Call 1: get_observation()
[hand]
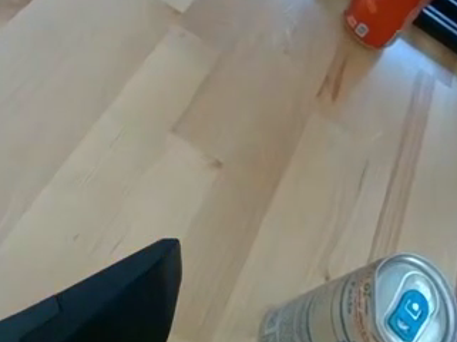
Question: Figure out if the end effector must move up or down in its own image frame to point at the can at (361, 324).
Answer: Down.

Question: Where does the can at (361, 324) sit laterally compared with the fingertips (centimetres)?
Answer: Right by 2.4 centimetres.

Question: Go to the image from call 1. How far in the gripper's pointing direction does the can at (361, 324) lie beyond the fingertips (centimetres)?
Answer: 7.8 centimetres.

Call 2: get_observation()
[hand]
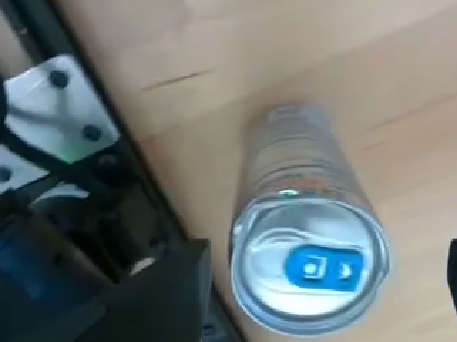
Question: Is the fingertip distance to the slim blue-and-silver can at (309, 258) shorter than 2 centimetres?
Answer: Nope.

